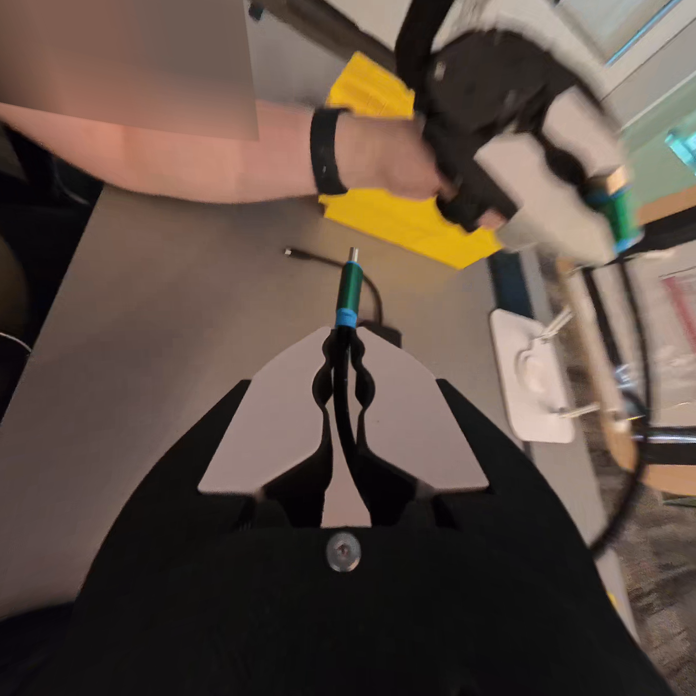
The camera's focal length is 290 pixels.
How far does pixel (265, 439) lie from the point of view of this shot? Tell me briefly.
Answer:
About 7.5 cm from the camera.
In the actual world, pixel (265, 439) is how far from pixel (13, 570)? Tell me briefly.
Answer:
Straight line: 25.5 cm.
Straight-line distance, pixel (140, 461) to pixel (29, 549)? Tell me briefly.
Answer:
My estimate is 7.4 cm.
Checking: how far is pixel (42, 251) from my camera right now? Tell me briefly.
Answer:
Close to 34.7 cm.
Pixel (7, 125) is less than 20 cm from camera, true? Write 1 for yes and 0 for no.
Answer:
0
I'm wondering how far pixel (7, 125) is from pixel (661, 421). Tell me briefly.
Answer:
Approximately 92.8 cm.
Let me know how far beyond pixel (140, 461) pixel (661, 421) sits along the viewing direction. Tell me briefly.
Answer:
Close to 7.7 cm.
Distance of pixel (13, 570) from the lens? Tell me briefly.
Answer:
It's about 18.8 cm away.
